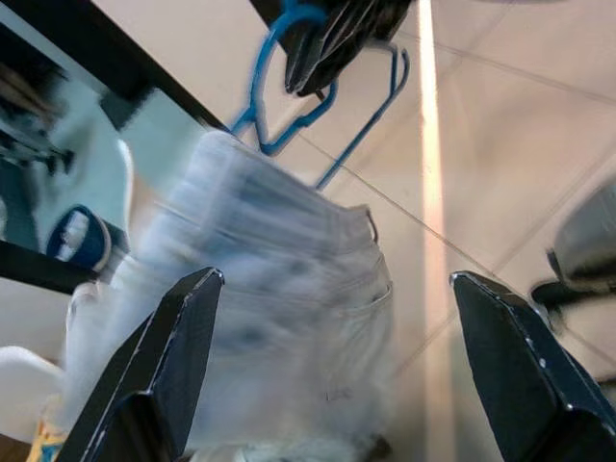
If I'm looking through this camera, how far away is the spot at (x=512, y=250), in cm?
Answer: 92.7 cm
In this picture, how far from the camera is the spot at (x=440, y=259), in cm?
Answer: 99.7 cm
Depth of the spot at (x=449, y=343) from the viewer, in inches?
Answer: 36.0 in
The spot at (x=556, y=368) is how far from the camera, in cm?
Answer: 7.0 cm
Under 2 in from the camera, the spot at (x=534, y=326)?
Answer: No
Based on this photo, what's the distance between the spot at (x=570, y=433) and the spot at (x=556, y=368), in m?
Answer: 0.011 m
